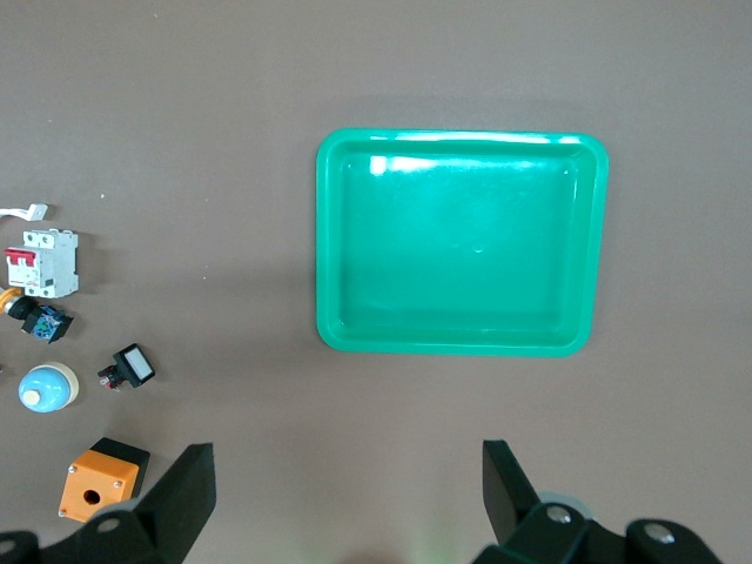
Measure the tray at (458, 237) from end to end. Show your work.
Actual size ≈ 33.5 cm
Endpoints: (317, 240), (600, 245)
Apparent size = √((600 - 317)² + (245 - 240)²) = 283 px
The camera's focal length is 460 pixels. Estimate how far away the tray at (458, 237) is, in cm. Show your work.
Distance = focal length · actual size / apparent size = 460 · 33.5 / 283 = 54.5 cm
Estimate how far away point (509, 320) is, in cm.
57.4
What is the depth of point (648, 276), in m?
0.56
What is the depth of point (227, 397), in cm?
60.7
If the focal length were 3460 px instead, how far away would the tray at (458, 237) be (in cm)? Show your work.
Distance = focal length · actual size / apparent size = 3460 · 33.5 / 283 = 409.6 cm
